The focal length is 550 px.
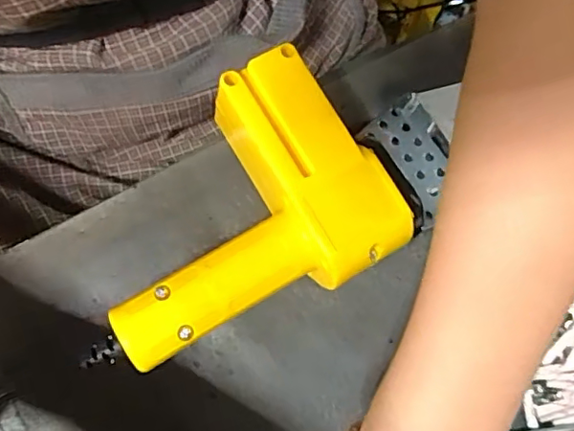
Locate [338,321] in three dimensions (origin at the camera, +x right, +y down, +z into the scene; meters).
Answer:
(0.028, 0.058, 0.306)

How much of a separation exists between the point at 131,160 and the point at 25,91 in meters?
0.11

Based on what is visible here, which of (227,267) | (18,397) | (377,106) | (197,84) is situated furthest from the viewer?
(197,84)

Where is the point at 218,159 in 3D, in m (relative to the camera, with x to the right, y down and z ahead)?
(-0.039, -0.032, 0.309)

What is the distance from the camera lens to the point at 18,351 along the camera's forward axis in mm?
287

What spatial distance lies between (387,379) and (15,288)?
0.664ft

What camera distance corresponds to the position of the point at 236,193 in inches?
12.15

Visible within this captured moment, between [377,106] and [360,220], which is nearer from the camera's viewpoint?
[360,220]

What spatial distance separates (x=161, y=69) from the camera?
343 mm

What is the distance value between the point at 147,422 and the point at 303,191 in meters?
0.15

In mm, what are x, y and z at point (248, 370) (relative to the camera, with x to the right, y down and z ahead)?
(-21, 83, 295)

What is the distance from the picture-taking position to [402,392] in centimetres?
21.0

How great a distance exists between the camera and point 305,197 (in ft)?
0.84

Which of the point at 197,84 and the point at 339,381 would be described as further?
the point at 197,84

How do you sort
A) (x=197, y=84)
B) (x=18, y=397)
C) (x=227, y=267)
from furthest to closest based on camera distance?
(x=197, y=84) → (x=18, y=397) → (x=227, y=267)

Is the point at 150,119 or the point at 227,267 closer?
the point at 227,267

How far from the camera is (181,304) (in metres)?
0.25

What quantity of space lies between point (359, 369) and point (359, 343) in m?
0.01

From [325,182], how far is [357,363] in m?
0.11

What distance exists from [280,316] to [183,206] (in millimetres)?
82

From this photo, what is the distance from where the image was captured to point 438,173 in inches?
11.57

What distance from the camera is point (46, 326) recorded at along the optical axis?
291 millimetres

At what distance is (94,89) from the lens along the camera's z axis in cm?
35.0
